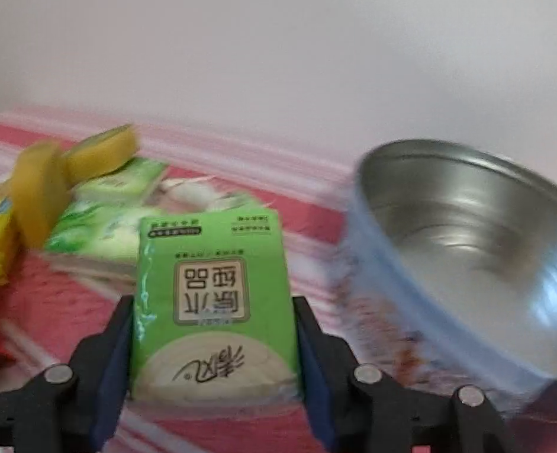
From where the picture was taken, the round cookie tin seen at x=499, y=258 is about 32.0 cm away.
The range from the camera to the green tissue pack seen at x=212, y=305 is 10.4 cm.
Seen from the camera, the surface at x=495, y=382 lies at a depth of 14.5 cm.
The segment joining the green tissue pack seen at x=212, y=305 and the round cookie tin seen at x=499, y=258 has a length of 32.9 cm.
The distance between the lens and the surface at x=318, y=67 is 40.1 cm.
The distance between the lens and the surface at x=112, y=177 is 27.2 cm.
